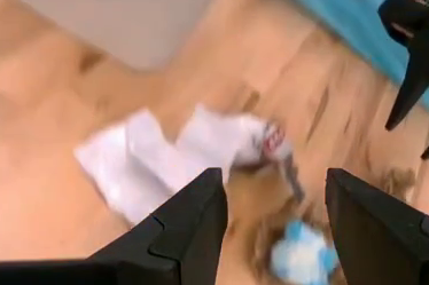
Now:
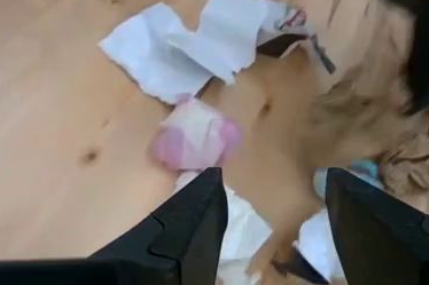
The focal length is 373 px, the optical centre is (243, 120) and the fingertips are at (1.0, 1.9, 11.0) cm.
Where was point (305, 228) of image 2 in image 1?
out of view
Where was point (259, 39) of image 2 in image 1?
[236, 158]
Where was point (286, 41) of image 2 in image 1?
[262, 160]
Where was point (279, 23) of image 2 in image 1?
[257, 141]
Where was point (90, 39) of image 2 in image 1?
[66, 145]
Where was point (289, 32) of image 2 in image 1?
[266, 152]
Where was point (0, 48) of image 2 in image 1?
out of view
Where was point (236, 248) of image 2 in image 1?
out of view
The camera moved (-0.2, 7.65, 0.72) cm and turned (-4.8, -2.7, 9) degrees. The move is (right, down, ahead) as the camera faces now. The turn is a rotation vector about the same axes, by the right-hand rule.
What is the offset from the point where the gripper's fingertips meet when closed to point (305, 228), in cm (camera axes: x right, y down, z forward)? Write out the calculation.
In image 1: out of view, so can't triangulate
Depth by eye ≈ 25.0 cm
Right of the camera = (x - centre x) * depth / focal length = (305 - 243) * 25.0 / 373 = 4.2 cm
Down from the camera = (y - centre y) * depth / focal length = (228 - 120) * 25.0 / 373 = 7.2 cm
From the fingertips = (right, down, depth) - fingertips = (4.2, 7.2, 25.0) - (1.0, 1.9, 11.0) = (3.2, 5.3, 14.0) cm
Between the fingers? no
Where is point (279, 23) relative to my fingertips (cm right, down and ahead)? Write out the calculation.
In image 1: (257, 141)
Lens distortion: small
With the camera's turn undone = (257, 141) rotated by (4.8, 2.7, -9) degrees = (275, 106)
Parallax in y = 106 - 23 = 83 px
Pixels from centre = 106 - 120 = -14 px
Depth = (focal length * move down - pixels from centre * move ahead) / parallax = (373 * 7.65 - (-14) * 0.72) / 83 = (2853.45 - (-10.08)) / 83 = 2863.53 / 83 = 34.5 cm
Right of the camera = (x - centre x) * depth / focal length = (279 - 243) * 34.5 / 373 = 3.3 cm
Down from the camera = (y - centre y) * depth / focal length = (23 - 120) * 34.5 / 373 = -9.0 cm
From the fingertips = (right, down, depth) - fingertips = (3.3, -9.0, 34.5) - (1.0, 1.9, 11.0) = (2.3, -10.9, 23.5) cm
Between the fingers? no
